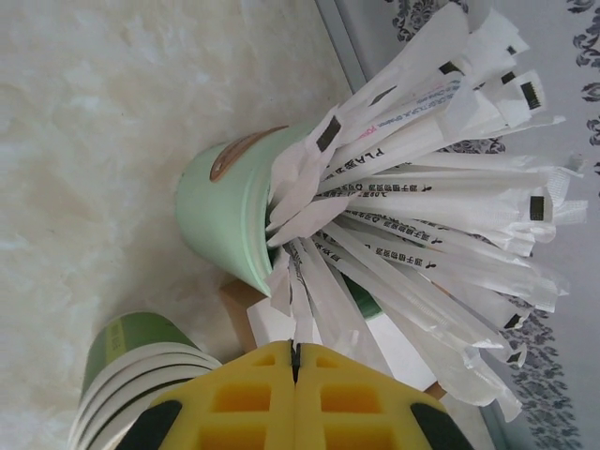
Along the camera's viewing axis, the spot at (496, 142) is 0.325 meters out.
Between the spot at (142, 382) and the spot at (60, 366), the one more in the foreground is the spot at (142, 382).
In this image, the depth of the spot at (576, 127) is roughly 0.270 meters.
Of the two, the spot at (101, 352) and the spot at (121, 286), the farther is the spot at (121, 286).
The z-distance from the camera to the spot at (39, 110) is 0.237 meters.
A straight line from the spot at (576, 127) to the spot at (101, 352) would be 0.357 meters long.
